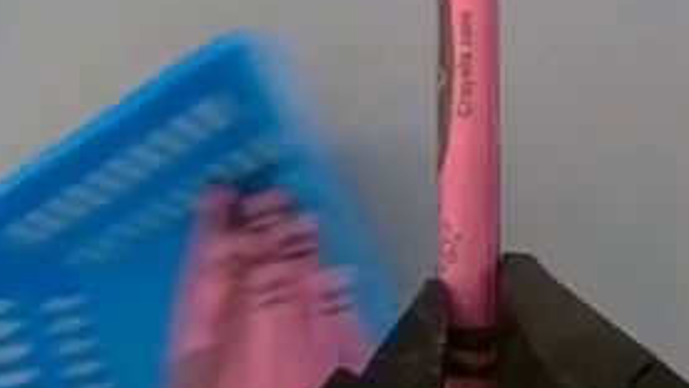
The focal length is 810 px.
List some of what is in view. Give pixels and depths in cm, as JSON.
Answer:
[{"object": "pink crayon", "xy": [463, 105], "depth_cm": 10.4}]

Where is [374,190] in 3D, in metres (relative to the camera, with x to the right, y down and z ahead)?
(0.008, -0.001, 0.227)

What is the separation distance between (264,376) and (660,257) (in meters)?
0.104

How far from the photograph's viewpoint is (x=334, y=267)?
21.1cm

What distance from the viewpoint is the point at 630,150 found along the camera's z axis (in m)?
0.202

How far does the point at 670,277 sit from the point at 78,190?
152 mm

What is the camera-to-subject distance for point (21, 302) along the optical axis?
0.757 ft

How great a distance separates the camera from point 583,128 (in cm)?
20.7

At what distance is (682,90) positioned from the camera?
199 mm

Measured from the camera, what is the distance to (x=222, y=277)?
222 millimetres

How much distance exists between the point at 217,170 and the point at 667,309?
12.3 cm

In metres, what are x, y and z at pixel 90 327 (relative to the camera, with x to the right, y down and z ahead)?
(-0.077, 0.040, 0.247)

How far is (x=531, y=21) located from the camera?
21.6 centimetres

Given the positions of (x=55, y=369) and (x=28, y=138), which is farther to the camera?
(x=28, y=138)

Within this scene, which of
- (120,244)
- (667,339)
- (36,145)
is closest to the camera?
(667,339)

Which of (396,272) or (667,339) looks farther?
(396,272)

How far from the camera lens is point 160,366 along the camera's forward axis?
0.793 ft

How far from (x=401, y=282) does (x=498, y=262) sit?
4.64 inches
